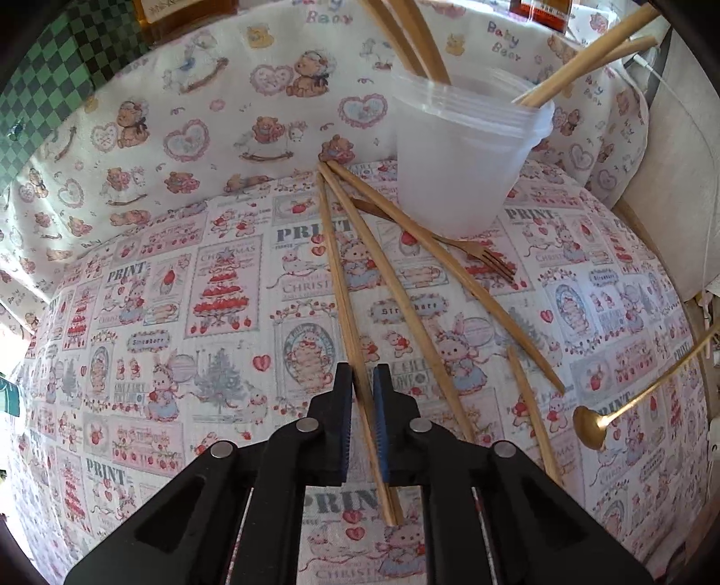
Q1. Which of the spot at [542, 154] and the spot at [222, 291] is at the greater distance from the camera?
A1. the spot at [542, 154]

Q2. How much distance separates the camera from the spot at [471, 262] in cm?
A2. 16.9 cm

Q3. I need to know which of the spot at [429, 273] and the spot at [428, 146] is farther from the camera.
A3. the spot at [429, 273]

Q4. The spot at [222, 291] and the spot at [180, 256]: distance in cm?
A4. 6.1 cm

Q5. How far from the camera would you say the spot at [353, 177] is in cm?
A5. 19.6 cm

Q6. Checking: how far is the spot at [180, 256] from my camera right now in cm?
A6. 18.1 cm

